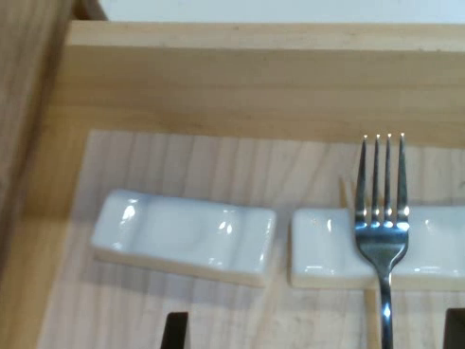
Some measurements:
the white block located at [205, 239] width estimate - 4.3 cm
